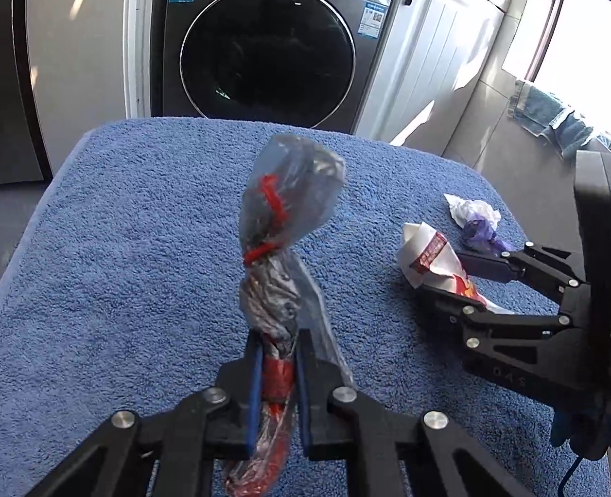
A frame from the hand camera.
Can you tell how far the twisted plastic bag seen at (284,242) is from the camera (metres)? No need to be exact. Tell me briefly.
The twisted plastic bag seen at (284,242) sits about 0.10 m away.
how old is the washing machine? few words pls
Can't tell from a photo.
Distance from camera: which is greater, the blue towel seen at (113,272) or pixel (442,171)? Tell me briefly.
Pixel (442,171) is farther.
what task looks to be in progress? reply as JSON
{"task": "picking up crumpled wrappers from a blue cloth surface"}
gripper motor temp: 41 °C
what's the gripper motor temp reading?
41 °C
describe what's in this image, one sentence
A black gripper holds a twisted clear and red plastic wrapper over a blue towel-like surface, with a second black gripper and crumpled wrappers at the right and a front-loading washing machine behind.
